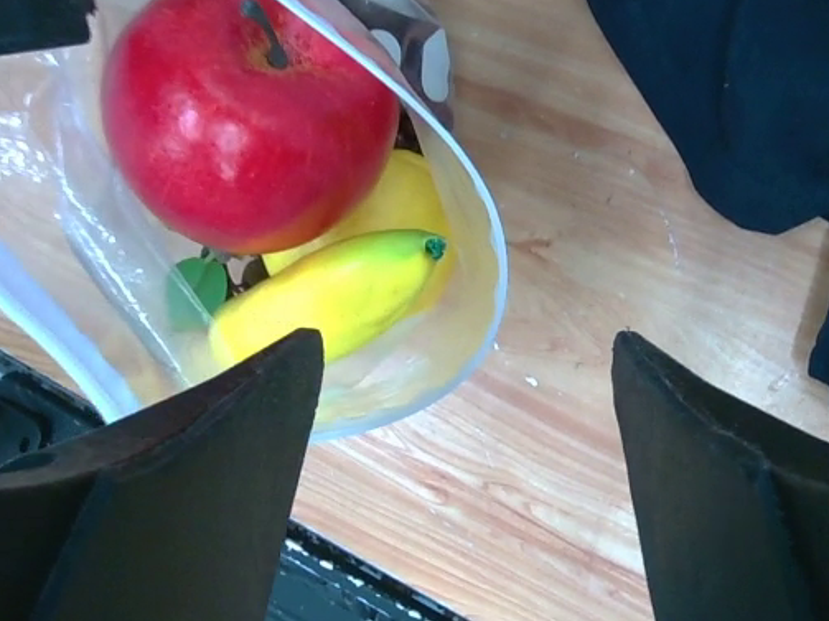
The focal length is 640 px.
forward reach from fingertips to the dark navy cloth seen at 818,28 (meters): 0.173
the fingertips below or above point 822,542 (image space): above
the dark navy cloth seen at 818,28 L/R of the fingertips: right
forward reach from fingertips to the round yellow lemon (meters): 0.069
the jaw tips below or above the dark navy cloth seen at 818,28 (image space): below
